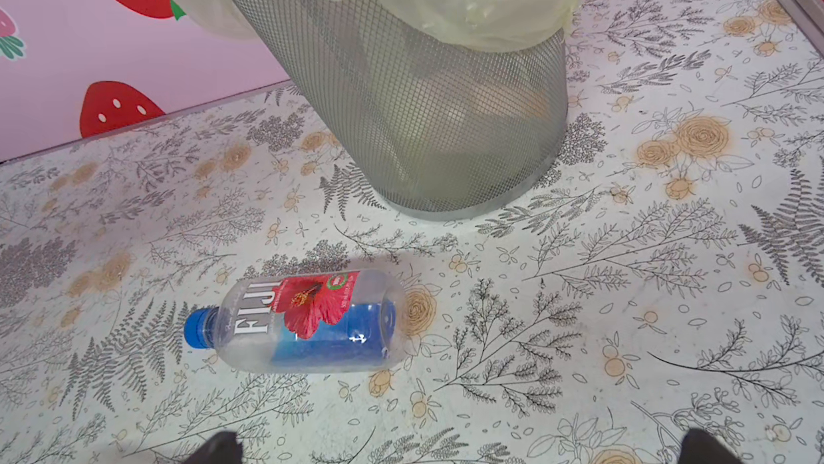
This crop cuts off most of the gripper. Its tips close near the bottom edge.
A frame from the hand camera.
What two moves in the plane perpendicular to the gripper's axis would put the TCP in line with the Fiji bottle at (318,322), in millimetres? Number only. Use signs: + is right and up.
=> (-99, -117)
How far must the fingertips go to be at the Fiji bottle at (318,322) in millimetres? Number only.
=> 236
